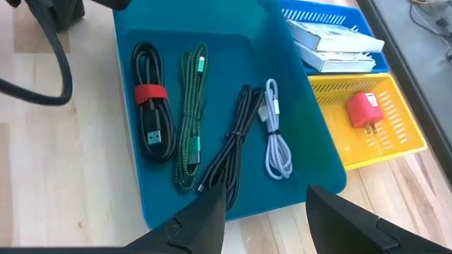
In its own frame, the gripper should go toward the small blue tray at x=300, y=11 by 7 cm right and 10 cm up.
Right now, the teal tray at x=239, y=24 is 31 cm from the gripper tips.
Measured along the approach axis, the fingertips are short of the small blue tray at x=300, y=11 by 32 cm.
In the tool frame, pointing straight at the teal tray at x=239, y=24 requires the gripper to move up.
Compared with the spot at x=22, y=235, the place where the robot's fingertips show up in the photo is higher.
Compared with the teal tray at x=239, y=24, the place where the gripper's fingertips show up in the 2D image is lower.
